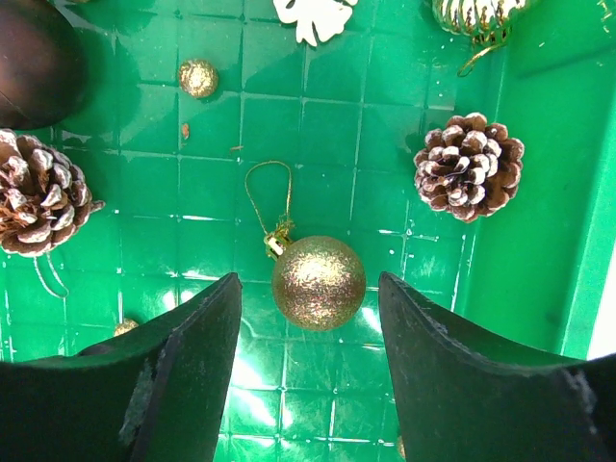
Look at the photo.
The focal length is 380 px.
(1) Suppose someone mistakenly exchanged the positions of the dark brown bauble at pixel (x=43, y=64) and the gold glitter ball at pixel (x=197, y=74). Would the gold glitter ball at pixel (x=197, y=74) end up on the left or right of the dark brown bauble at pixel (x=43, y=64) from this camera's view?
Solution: Left.
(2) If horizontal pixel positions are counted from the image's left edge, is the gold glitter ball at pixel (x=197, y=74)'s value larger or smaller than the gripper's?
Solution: Smaller.
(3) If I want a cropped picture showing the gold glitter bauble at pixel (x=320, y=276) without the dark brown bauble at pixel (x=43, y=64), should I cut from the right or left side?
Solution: Left.
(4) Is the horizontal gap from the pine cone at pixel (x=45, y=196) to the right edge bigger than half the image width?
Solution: Yes.
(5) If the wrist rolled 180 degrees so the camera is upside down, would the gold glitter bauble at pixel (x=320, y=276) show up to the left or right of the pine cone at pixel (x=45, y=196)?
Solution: Left.
